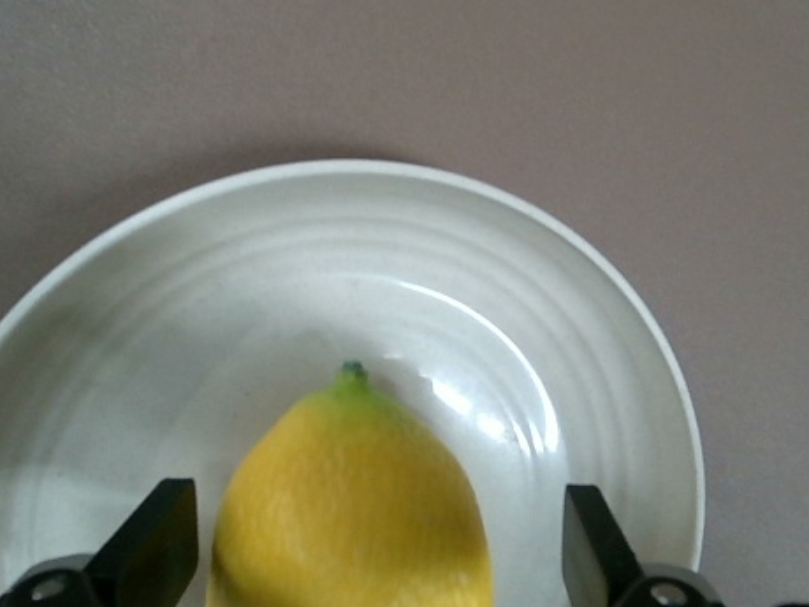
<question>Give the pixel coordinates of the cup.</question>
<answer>not in frame</answer>
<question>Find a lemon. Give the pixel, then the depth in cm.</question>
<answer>(350, 549), 13.1 centimeters</answer>
